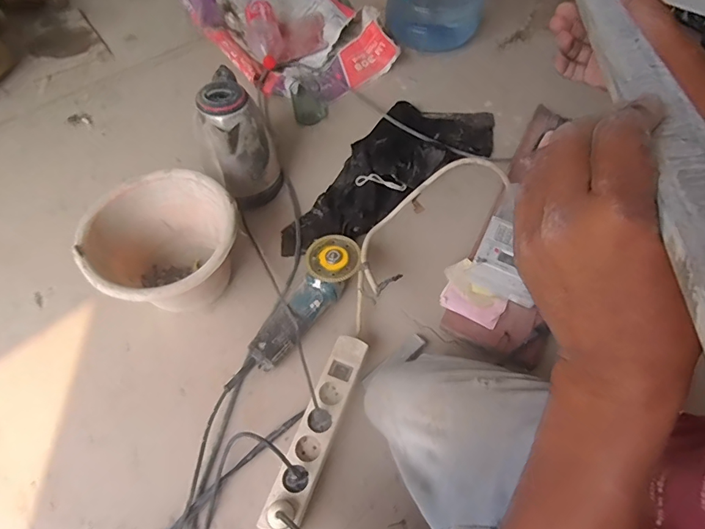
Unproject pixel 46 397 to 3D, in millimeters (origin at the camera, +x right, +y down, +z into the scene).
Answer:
(-506, 223, 791)

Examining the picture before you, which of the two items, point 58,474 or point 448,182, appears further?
point 448,182

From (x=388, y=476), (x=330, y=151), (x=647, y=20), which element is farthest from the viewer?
(x=330, y=151)

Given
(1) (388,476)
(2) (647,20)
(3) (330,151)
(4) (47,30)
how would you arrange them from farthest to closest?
1. (4) (47,30)
2. (3) (330,151)
3. (1) (388,476)
4. (2) (647,20)

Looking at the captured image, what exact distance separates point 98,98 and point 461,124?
34.83 inches

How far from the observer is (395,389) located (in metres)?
0.644

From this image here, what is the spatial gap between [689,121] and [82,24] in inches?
60.09

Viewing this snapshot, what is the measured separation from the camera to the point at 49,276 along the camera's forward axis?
915mm

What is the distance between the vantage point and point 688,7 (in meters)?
1.319

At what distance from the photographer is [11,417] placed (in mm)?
758

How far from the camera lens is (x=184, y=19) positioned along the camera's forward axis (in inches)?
51.19

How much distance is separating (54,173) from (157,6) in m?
0.600

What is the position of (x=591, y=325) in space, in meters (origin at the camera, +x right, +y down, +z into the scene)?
(0.106, 0.027, 0.195)

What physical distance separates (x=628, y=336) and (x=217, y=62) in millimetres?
1266

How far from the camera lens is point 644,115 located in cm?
19.3

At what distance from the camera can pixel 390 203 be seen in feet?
3.311

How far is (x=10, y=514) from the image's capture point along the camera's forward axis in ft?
2.260

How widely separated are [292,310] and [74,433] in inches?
15.70

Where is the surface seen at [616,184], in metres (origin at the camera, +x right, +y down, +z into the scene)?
(0.103, -0.031, 0.175)

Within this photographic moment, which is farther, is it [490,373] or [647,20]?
[490,373]

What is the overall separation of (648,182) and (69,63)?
56.21 inches

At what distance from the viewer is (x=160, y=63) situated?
124.1 centimetres
